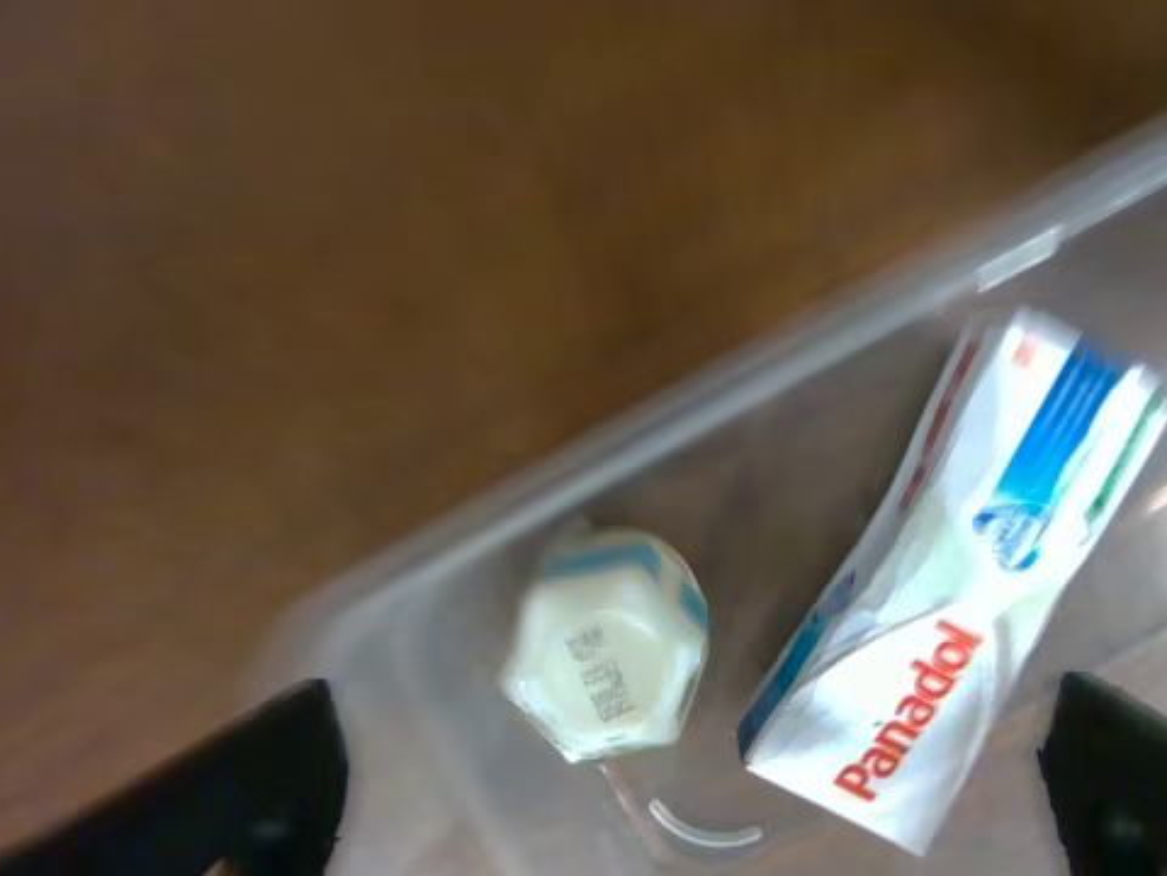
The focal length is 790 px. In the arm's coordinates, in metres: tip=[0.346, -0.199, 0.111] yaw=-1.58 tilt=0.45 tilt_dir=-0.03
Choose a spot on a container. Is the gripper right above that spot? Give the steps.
Container: at (745, 465)
Going straight down, the gripper lands at: (694, 585)
Gap right in the picture ≈ 0.013 m
Gap up in the picture ≈ 0.025 m
Picture right, in the arm's axes = (cos(yaw), sin(yaw)) = (cos(-1.58), sin(-1.58)) = (-0.009, -1.000)
Picture up, in the arm's axes = (-sin(yaw), cos(yaw)) = (1.000, -0.009)
Move = gap right × picture right + gap up × picture up = 0.013 × (-0.009, -1.000) + 0.025 × (1.000, -0.009) = (0.025, -0.013) m
New position = tip + move = (0.346, -0.199) + (0.025, -0.013) = (0.371, -0.212) m
Distance to move = √(0.025² + (-0.013)²) = 0.028 m
Lined up (within 0.02 m)? 0.028 ≥ 0.02, so no
